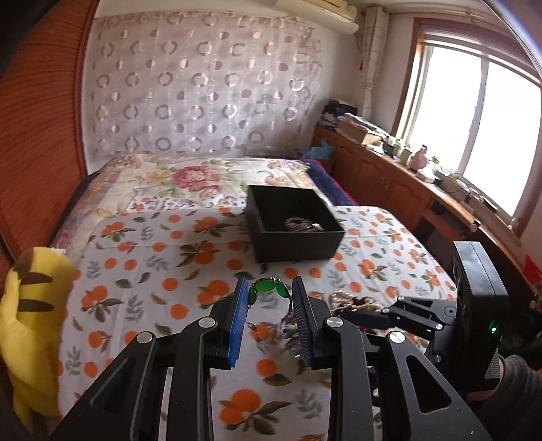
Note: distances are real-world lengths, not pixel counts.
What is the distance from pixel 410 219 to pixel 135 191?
1666 millimetres

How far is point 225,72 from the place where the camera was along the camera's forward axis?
4.788 feet

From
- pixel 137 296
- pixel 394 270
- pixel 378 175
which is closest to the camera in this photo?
pixel 137 296

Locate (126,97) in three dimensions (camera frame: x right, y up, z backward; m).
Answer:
(-1.297, 1.198, -1.251)

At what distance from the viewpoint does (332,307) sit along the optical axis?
250mm

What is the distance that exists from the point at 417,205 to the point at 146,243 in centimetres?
148.9

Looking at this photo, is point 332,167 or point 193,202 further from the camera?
point 332,167

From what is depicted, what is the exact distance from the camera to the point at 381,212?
50.4 centimetres

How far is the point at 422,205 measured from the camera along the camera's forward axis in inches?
44.03

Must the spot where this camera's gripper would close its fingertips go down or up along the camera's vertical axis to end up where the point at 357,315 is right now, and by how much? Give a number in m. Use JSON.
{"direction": "down", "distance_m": 0.052}

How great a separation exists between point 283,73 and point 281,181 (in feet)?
4.32

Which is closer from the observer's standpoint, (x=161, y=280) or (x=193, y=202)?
(x=161, y=280)

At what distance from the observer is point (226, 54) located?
52.71 inches

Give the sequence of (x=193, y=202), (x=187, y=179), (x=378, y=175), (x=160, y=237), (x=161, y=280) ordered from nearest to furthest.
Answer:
(x=161, y=280) → (x=160, y=237) → (x=193, y=202) → (x=187, y=179) → (x=378, y=175)

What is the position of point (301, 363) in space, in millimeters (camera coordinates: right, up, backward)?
(32, -139, -185)

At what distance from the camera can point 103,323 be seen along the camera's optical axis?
163 millimetres

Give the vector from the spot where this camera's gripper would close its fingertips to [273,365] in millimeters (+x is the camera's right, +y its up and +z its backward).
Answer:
(4, -102, -50)

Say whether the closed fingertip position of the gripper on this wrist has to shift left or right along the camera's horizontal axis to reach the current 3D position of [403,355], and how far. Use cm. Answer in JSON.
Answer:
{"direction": "right", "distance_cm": 4.7}

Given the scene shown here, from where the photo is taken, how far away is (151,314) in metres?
0.19

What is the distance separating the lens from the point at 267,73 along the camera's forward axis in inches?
61.82

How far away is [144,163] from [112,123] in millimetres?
982

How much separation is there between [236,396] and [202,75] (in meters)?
2.08

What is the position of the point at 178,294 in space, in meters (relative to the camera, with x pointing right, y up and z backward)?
(-0.111, -0.076, -0.224)

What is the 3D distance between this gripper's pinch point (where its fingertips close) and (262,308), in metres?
0.12

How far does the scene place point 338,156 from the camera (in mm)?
1845

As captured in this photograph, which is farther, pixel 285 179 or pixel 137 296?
pixel 285 179

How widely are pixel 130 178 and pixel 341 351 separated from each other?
1.15 meters
